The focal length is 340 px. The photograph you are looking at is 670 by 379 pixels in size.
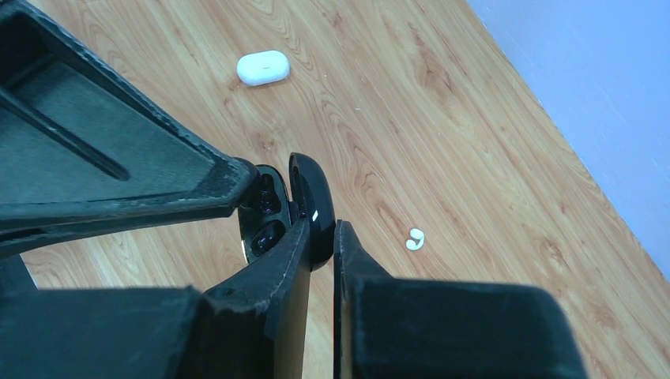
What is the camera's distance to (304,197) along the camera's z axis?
14.1 centimetres

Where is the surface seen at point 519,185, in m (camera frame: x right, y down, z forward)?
(0.280, -0.002, 0.502)

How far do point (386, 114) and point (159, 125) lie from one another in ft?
1.31

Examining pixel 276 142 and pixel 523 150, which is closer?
pixel 276 142

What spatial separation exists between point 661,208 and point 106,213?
663 millimetres

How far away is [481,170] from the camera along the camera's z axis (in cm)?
49.3

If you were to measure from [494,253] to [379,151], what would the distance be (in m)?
0.21

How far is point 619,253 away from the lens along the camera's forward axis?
514mm

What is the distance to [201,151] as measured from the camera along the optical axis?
11.3 cm

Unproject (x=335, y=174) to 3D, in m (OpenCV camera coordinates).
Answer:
(0.005, -0.017, 0.437)

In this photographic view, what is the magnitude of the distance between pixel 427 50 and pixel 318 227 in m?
0.48

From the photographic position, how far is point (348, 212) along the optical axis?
428 mm

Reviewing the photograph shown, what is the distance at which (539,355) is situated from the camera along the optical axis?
0.03m

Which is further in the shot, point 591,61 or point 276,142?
point 591,61

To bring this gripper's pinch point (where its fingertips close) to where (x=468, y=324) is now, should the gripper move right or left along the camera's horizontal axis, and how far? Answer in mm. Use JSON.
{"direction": "right", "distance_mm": 19}

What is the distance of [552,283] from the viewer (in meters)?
0.47

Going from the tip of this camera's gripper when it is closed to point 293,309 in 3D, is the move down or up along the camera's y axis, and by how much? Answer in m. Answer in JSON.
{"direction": "down", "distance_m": 0.017}

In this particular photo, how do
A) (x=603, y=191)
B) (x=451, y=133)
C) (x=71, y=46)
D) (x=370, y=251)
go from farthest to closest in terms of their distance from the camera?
(x=603, y=191), (x=451, y=133), (x=370, y=251), (x=71, y=46)

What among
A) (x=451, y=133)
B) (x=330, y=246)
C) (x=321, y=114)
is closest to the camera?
(x=330, y=246)

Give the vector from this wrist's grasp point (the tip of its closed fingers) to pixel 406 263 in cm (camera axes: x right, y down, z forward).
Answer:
(10.1, 7.8, 27.9)

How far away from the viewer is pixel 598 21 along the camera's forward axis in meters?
0.44

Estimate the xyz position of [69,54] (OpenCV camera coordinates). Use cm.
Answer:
(-8.0, -4.0, 10.2)

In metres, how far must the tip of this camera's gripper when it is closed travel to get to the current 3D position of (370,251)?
0.28

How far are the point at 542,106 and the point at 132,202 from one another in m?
0.63

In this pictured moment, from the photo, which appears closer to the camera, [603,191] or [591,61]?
[591,61]

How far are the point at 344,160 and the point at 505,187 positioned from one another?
0.808ft

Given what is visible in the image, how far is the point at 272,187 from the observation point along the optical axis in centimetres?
15.7
